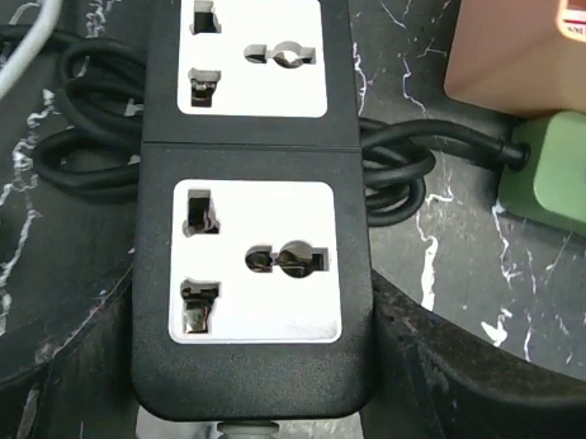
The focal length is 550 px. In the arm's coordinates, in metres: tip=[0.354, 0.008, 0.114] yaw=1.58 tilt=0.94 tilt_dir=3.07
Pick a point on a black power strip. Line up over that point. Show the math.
Black power strip: at (254, 350)
Spot straight below the gripper: (248, 265)
Offset right in the image ≈ -0.002 m
Offset up in the image ≈ -0.014 m
Image right, in the arm's axes = (cos(yaw), sin(yaw)) = (cos(1.58), sin(1.58)) = (-0.009, 1.000)
Image up, in the arm's axes = (-sin(yaw), cos(yaw)) = (-1.000, -0.009)
Move = offset right · image right + offset up · image up = -0.002 · (-0.009, 1.000) + (-0.014) · (-1.000, -0.009) = (0.014, -0.002) m
Target = tip + move = (0.354, 0.008) + (0.014, -0.002) = (0.368, 0.006) m
Length of the move = √(0.014² + (-0.002)²) = 0.014 m
Lined up to begin with (within 0.02 m)? 0.014 < 0.02, so yes
